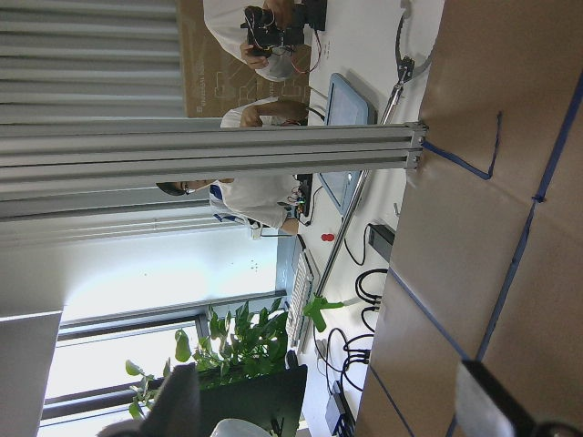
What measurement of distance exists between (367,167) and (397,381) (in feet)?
1.364

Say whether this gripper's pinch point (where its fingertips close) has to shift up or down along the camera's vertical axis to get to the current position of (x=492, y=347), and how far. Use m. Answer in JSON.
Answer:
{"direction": "down", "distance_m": 0.108}

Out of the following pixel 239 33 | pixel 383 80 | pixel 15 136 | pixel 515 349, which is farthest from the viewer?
pixel 239 33

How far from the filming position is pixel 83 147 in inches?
19.26

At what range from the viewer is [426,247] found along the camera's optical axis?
0.649 metres

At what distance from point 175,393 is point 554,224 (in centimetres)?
43.7

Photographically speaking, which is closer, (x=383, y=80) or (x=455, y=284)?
(x=455, y=284)

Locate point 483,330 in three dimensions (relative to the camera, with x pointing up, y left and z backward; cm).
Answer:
(-14.9, -24.3, -54.9)

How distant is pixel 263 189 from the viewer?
1662mm

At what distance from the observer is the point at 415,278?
0.687m

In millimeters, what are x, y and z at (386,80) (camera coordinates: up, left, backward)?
(275, -183, -855)

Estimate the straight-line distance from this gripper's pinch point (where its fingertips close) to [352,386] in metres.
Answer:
1.004

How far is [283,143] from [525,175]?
0.290 m

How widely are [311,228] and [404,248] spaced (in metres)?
0.643

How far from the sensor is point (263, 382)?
104.5 cm

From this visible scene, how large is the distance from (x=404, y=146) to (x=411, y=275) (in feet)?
0.720

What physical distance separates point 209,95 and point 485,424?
9.716ft

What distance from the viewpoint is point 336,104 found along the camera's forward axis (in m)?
1.018

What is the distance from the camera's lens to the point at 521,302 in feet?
1.591

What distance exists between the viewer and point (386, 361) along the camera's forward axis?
80.6cm

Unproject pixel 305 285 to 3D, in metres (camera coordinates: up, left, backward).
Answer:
(-0.222, -0.029, -1.351)

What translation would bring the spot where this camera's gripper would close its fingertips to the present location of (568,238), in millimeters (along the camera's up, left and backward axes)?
(37, -262, -261)

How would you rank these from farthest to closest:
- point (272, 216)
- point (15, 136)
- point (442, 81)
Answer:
point (272, 216), point (442, 81), point (15, 136)

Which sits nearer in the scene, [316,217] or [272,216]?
[316,217]

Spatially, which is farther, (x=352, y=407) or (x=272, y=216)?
(x=272, y=216)

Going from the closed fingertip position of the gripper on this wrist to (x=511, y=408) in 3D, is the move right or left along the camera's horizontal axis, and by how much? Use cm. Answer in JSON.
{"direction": "right", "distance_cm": 4.7}

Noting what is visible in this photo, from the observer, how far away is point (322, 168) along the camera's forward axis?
1.938 feet
